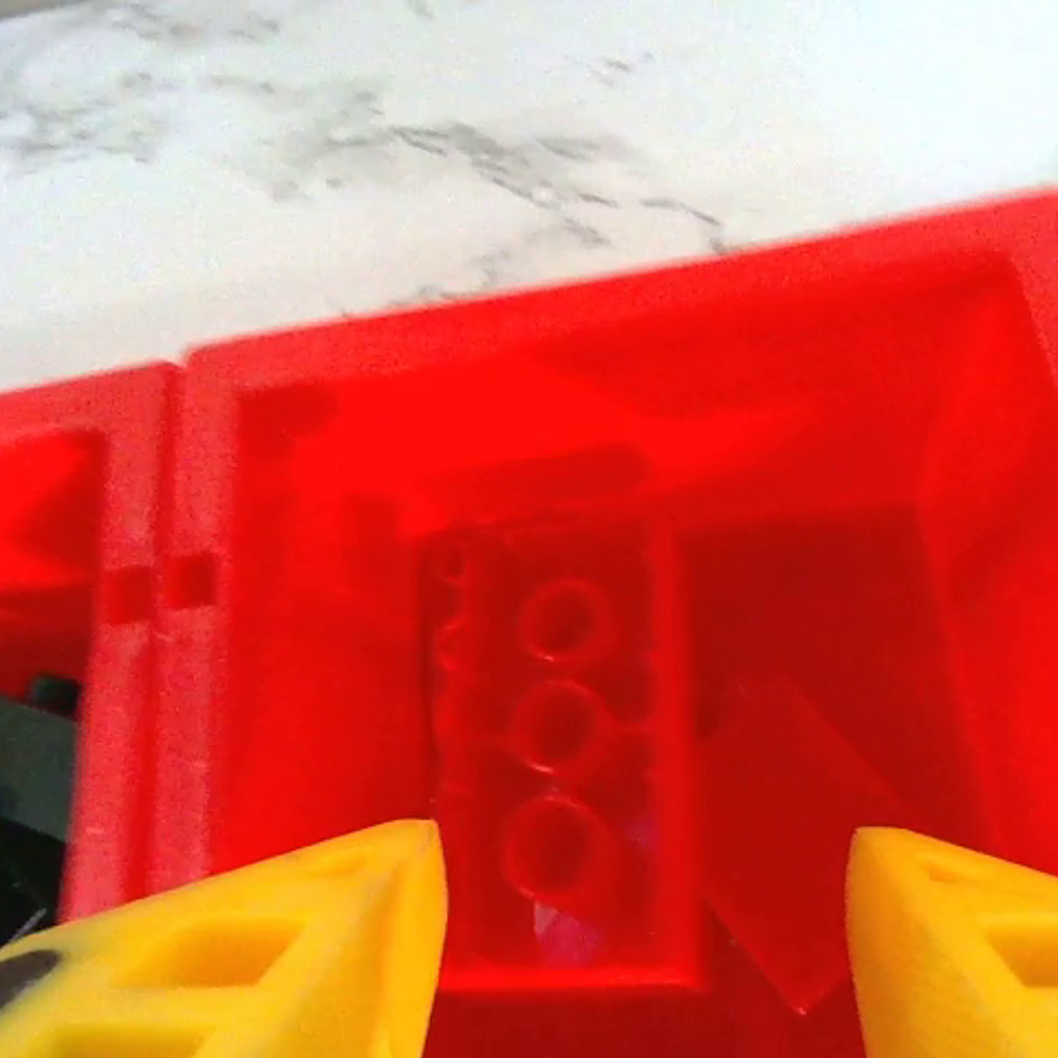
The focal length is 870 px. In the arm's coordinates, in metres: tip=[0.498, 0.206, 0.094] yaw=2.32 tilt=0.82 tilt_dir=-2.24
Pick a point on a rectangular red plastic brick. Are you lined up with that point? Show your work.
Rectangular red plastic brick: pixel (501, 552)
Going straight down, the gripper lands at: (712, 874)
Gap right in the picture ≈ -0.035 m
Gap up in the picture ≈ 0.056 m
Picture right, in the arm's axes = (cos(yaw), sin(yaw)) = (cos(2.32), sin(2.32)) = (-0.681, 0.732)
Picture up, in the arm's axes = (-sin(yaw), cos(yaw)) = (-0.732, -0.681)
Move = gap right · picture right + gap up · picture up = -0.035 · (-0.681, 0.732) + 0.056 · (-0.732, -0.681) = (-0.017, -0.064) m
Target = tip + move = (0.498, 0.206) + (-0.017, -0.064) = (0.481, 0.142) m
Length of the move = √((-0.017)² + (-0.064)²) = 0.066 m
Lined up (within 0.02 m)? 0.066 ≥ 0.02, so no
